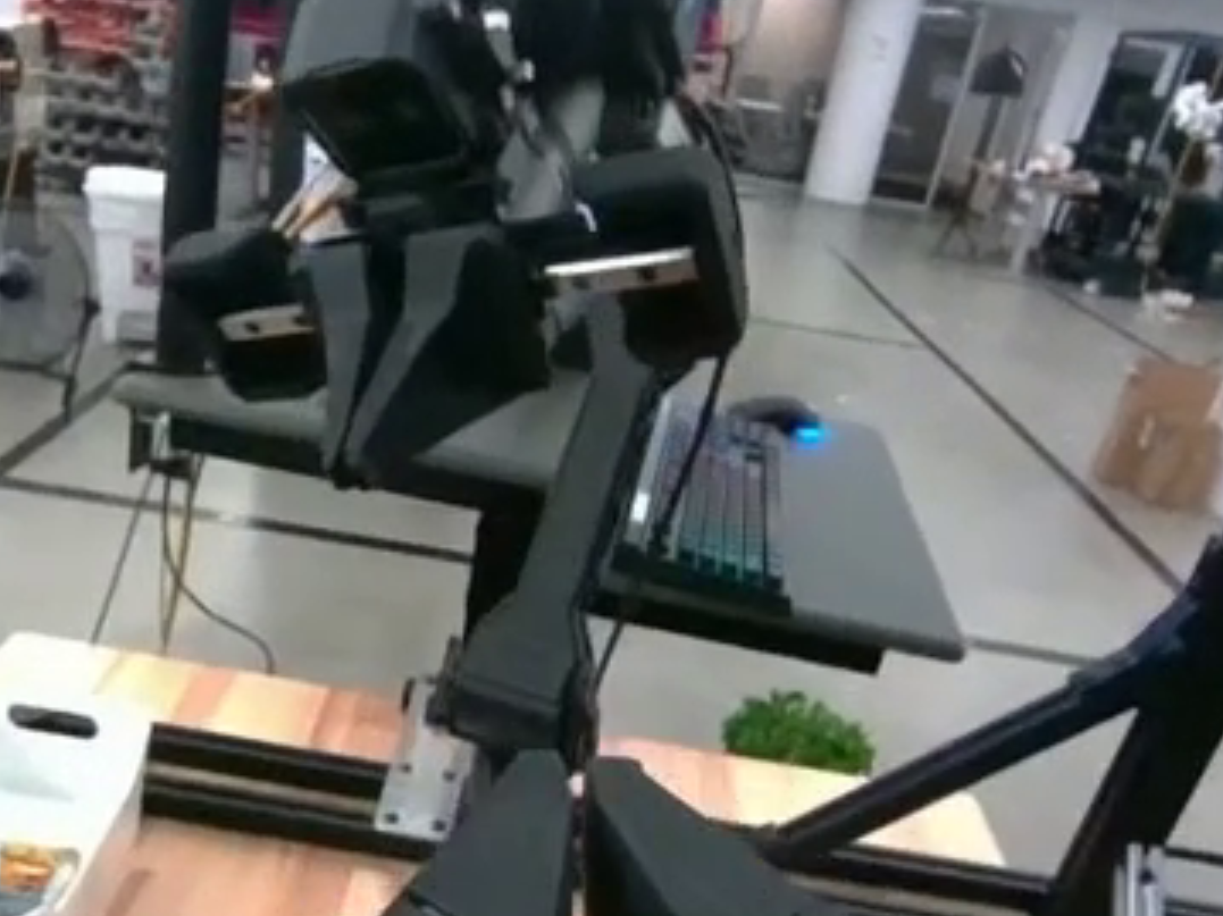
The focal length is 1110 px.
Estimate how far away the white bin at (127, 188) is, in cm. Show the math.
Actual size ≈ 54.9 cm
Opposite edges: (124, 168), (124, 338)
Size in pixels = 338 - 168 = 170 px
Distance from the camera = focal length · actual size / size in pixels = 1110 · 54.9 / 170 = 358.5 cm
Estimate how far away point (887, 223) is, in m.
5.750
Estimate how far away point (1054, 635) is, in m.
2.938
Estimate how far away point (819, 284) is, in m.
5.703
